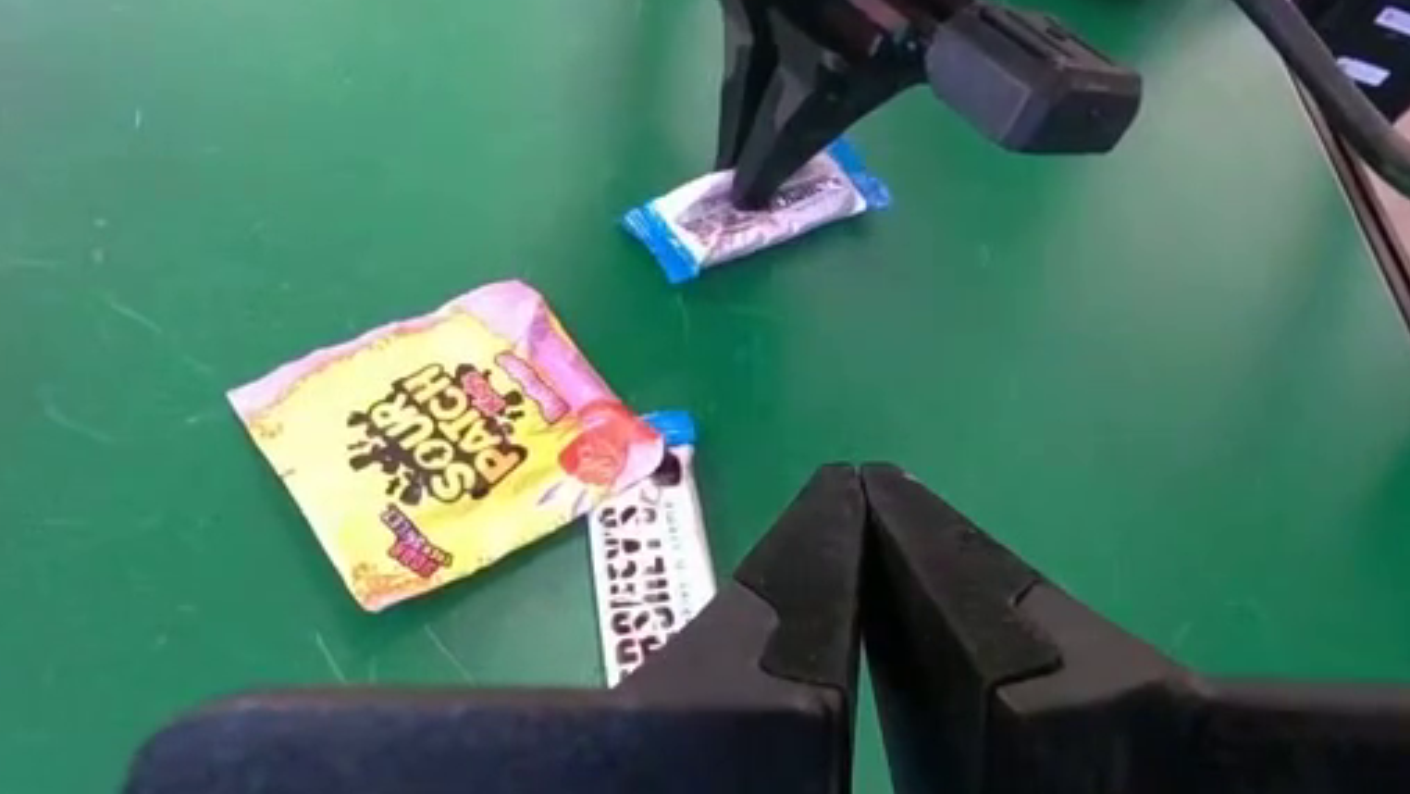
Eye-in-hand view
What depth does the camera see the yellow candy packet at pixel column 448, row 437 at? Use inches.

8.6

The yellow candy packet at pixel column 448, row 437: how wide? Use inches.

3.0

